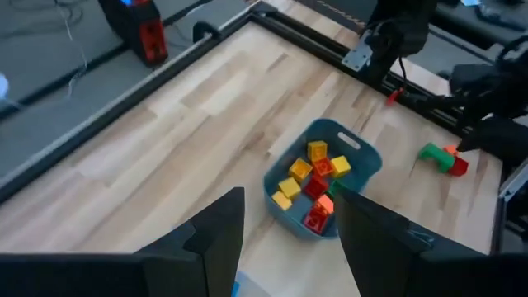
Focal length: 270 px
Input: from the fingertips, is the teal tray @ [322, 177] under 780 millimeters away
Output: Yes
